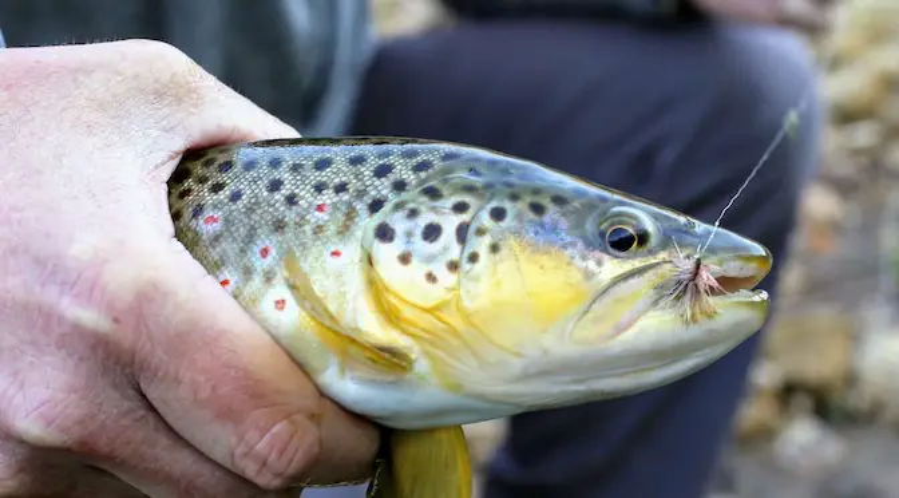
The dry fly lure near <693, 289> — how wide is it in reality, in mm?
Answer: Best guess: 13mm.
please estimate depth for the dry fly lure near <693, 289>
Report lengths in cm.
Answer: It's 35.9cm away.
